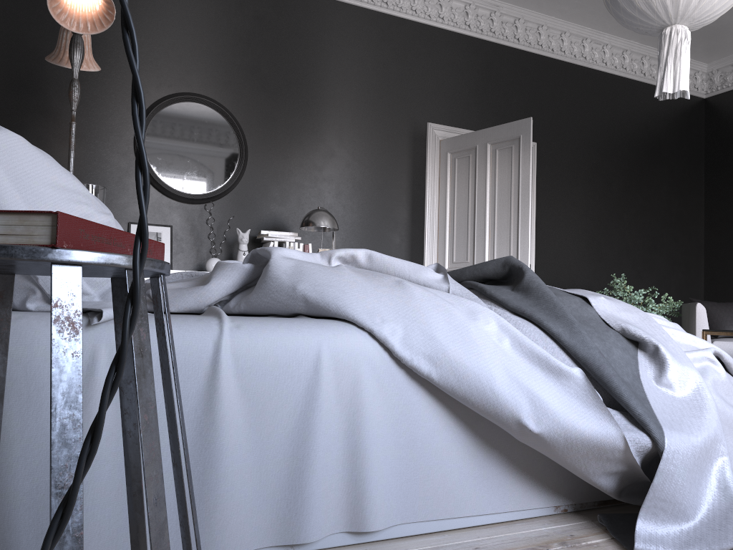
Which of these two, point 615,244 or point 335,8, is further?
point 615,244

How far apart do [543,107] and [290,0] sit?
3001 mm

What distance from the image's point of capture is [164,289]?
38.0 inches

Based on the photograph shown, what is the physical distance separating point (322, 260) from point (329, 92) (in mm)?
4144

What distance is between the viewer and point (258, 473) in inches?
60.3

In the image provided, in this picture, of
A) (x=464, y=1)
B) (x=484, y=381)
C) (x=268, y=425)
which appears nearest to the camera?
(x=268, y=425)

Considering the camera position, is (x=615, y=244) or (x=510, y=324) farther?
(x=615, y=244)

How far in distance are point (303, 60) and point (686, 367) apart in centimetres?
475

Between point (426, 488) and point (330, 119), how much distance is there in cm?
465

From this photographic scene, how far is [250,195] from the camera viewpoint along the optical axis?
5.50 meters

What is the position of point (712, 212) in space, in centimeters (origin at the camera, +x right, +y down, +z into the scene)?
(439, -96, 806)

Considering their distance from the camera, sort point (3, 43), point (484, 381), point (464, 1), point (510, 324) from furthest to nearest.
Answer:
point (464, 1) → point (3, 43) → point (510, 324) → point (484, 381)

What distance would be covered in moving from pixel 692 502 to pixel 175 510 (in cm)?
131

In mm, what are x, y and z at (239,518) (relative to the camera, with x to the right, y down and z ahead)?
(-299, 545, 1496)

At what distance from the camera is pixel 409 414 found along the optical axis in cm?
172

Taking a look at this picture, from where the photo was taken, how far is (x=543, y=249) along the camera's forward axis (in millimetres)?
6952

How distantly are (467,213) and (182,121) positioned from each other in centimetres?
271

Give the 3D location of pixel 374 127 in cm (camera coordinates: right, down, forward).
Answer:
(7, -152, 606)

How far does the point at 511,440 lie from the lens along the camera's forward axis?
1.87 metres

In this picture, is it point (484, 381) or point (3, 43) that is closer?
point (484, 381)

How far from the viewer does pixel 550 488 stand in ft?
6.34

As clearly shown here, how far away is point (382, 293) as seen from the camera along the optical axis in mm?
1803

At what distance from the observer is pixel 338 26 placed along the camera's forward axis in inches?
233
